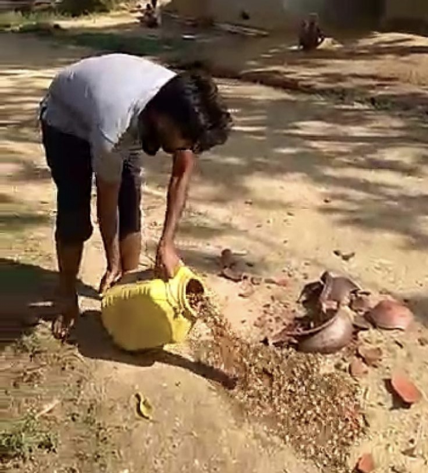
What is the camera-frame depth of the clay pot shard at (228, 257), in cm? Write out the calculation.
Edges: (227, 248), (227, 267)
Physical size parallel to the image plane ≈ 9.0 cm
Apparent size = 267 − 248 = 19 px
Focal length ≈ 970 px
Distance from the camera = focal length × physical size ÷ apparent size = 970 × 9.0 ÷ 19 = 459.5 cm
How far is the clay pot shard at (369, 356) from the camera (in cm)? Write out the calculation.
Edges: (356, 354), (382, 354)
Physical size parallel to the image plane ≈ 9.8 cm
Apparent size = 382 − 356 = 26 px
Distance from the camera = focal length × physical size ÷ apparent size = 970 × 9.8 ÷ 26 = 365.6 cm
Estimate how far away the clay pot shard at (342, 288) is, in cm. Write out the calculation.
Edges: (321, 288), (360, 288)
Physical size parallel to the image plane ≈ 16.2 cm
Apparent size = 360 − 321 = 39 px
Distance from the camera = focal length × physical size ÷ apparent size = 970 × 16.2 ÷ 39 = 402.9 cm
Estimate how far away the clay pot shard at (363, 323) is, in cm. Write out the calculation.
Edges: (353, 324), (370, 324)
Physical size parallel to the image plane ≈ 6.8 cm
Apparent size = 370 − 353 = 17 px
Distance from the camera = focal length × physical size ÷ apparent size = 970 × 6.8 ÷ 17 = 388.0 cm
